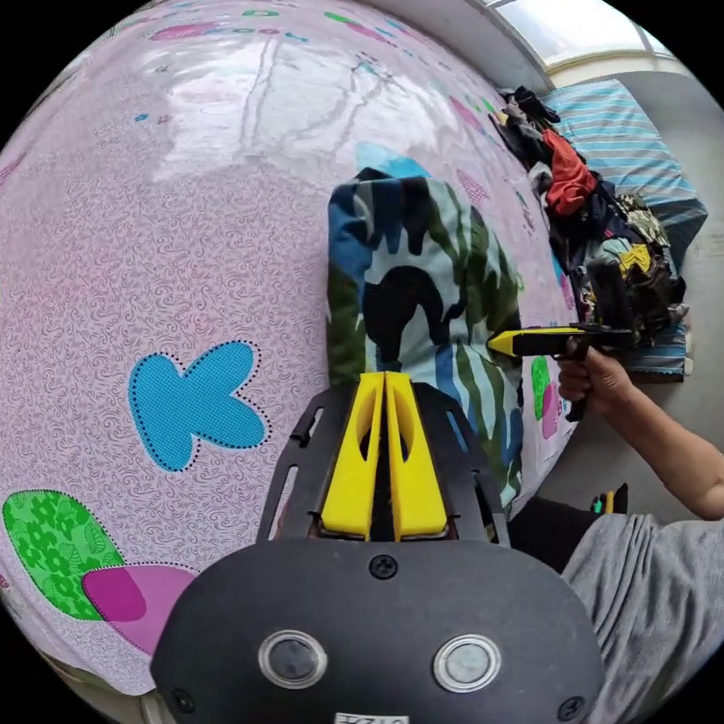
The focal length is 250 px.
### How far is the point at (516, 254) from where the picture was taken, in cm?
44.2 cm.

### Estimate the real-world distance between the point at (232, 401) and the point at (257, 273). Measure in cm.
9.8 cm.

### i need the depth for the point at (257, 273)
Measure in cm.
17.6 cm.

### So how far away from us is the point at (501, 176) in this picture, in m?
0.493 m.

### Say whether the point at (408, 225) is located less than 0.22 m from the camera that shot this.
Yes.

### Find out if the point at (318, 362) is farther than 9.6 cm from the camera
Yes.

